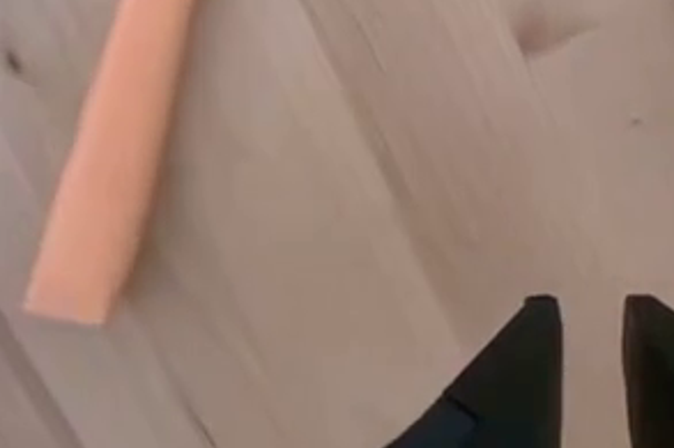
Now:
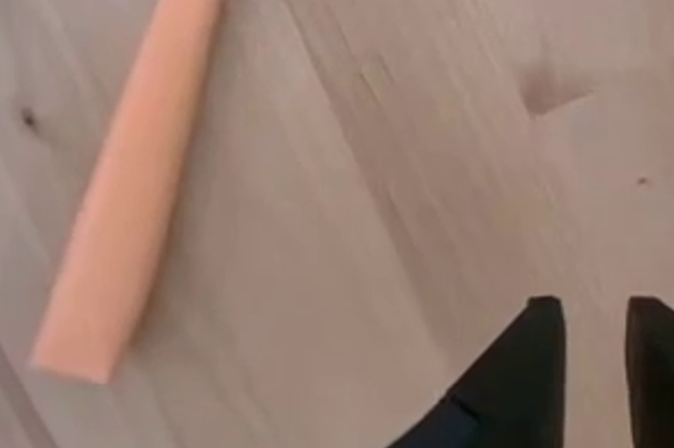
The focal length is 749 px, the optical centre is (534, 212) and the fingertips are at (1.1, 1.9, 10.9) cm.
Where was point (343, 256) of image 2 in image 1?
[341, 206]
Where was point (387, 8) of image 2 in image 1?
out of view
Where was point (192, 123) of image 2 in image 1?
[181, 65]
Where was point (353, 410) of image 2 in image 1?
[355, 365]
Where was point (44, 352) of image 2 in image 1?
[37, 298]
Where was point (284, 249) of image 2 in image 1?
[279, 197]
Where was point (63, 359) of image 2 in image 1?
[56, 304]
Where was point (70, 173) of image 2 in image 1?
[57, 117]
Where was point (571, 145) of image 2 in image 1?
[566, 87]
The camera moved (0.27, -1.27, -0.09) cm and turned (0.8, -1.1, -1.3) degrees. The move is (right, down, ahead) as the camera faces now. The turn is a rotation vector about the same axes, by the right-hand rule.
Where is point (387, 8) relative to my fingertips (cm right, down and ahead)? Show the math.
Same point in image 1: out of view, so can't triangulate
Depth by eye ≈ 18.6 cm
Right of the camera = (x - centre x) × depth / focal length = (387 - 534) × 18.6 / 749 = -3.7 cm
Down from the camera = (y - centre y) × depth / focal length = (8 - 212) × 18.6 / 749 = -5.1 cm
From the fingertips = (right, down, depth) - fingertips = (-3.7, -5.1, 18.6) - (1.1, 1.9, 10.9) = (-4.8, -7.0, 7.7) cm
Between the fingers? no
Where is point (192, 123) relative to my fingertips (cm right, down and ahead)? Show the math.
Same point in image 1: (181, 65)
Lens distortion: small
Corrected for the turn = (181, 65) rotated by (-0.8, 1.1, 1.3) degrees = (203, 69)
Disparity in y = 69 - 123 = -54 px
Pixels from centre = 69 - 212 = -143 px
Depth = (focal length × move down - pixels from centre × move ahead) / disparity = (749 × (-1.27) - (-143) × (-0.09)) / (-54) = (-951.23 - 12.87) / (-54) = -964.1 / (-54) = 17.9 cm
Right of the camera = (x - centre x) × depth / focal length = (192 - 534) × 17.9 / 749 = -8.2 cm
Down from the camera = (y - centre y) × depth / focal length = (123 - 212) × 17.9 / 749 = -2.1 cm
From the fingertips = (right, down, depth) - fingertips = (-8.2, -2.1, 17.9) - (1.1, 1.9, 10.9) = (-9.3, -4.0, 7.0) cm
Between the fingers? no
